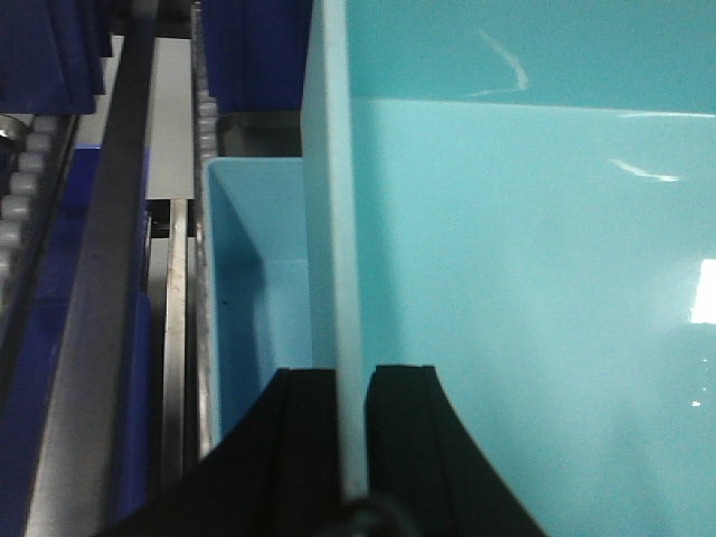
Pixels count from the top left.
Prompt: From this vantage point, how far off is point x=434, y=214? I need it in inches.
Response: 8.4

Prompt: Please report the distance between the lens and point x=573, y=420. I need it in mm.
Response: 198

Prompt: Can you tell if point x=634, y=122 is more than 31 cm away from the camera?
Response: no

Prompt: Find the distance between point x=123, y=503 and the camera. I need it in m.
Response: 0.308

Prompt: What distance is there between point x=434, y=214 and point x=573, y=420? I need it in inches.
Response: 3.5

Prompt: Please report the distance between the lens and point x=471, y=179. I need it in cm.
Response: 21.9

